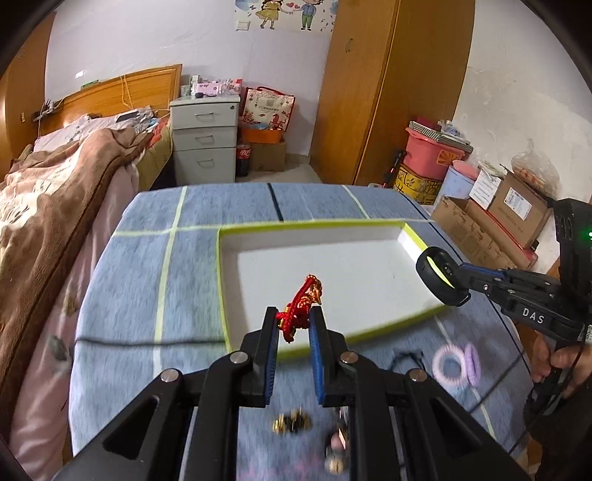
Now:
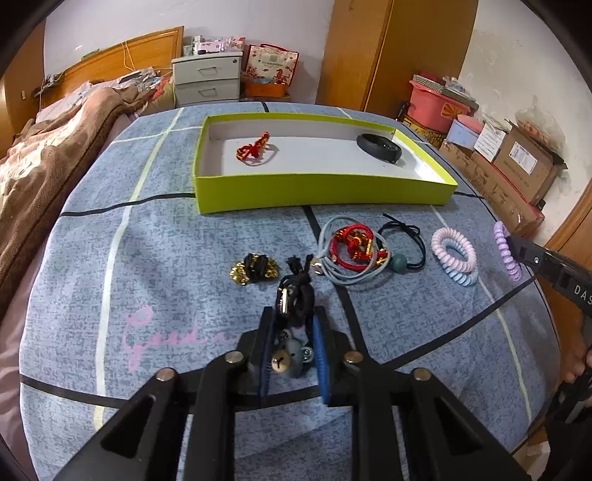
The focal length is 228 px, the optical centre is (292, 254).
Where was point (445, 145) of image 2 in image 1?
[442, 200]
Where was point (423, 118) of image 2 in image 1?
[419, 167]
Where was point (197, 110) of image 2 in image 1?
[202, 193]
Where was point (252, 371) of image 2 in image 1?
on the gripper
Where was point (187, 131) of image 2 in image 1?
[195, 234]
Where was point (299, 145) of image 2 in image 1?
[314, 260]
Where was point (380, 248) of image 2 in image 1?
hidden
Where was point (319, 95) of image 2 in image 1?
[314, 139]
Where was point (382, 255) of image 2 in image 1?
hidden
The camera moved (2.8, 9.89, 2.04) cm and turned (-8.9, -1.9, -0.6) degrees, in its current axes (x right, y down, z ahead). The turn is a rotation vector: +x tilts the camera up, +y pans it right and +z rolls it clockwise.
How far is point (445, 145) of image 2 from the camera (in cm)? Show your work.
In image 1: (442, 200)
Lens distortion: too large to triangulate
Depth ≈ 61.3 cm
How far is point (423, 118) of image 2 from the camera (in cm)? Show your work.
In image 1: (419, 167)
Lens distortion: too large to triangulate
Depth ≈ 82.4 cm
